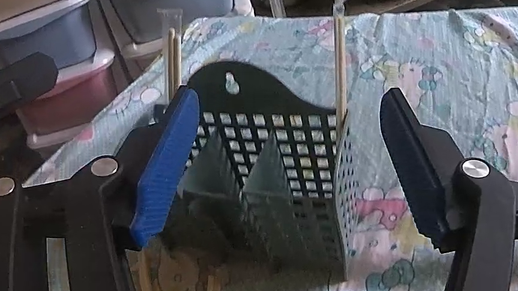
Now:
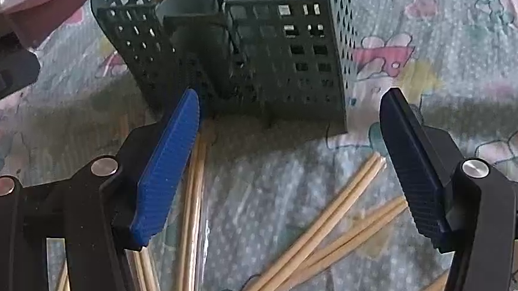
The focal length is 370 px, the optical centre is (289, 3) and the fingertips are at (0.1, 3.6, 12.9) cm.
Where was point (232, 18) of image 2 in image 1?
[247, 202]
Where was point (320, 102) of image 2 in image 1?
[322, 253]
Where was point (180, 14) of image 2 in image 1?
[200, 191]
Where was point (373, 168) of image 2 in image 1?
out of view
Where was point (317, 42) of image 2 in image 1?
[318, 200]
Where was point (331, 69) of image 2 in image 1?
[331, 228]
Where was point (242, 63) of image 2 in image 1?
[254, 231]
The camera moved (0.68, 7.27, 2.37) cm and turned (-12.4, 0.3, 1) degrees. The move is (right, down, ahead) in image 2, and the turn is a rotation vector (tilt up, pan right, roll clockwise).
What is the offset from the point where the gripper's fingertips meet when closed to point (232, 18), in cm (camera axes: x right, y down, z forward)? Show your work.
Same point in image 1: (247, 202)
Lens distortion: too large to triangulate
Depth by eye ≈ 21.3 cm
Right of the camera = (x − centre x) × depth / focal length = (232 − 289) × 21.3 / 370 = -3.3 cm
Down from the camera = (y − centre y) × depth / focal length = (18 − 3) × 21.3 / 370 = 0.9 cm
From the fingertips = (right, down, depth) − fingertips = (-3.3, 0.9, 21.3) − (0.1, 3.6, 12.9) = (-3.4, -2.7, 8.4) cm
Between the fingers? no
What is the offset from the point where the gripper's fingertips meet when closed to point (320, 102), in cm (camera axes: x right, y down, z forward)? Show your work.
Same point in image 1: (322, 253)
Lens distortion: too large to triangulate
Depth by eye ≈ 24.0 cm
Right of the camera ≈ 2.1 cm
Down from the camera ≈ 6.6 cm
From the fingertips = (right, down, depth) − fingertips = (2.1, 6.6, 24.0) − (0.1, 3.6, 12.9) = (2.0, 3.0, 11.1) cm
Between the fingers? no
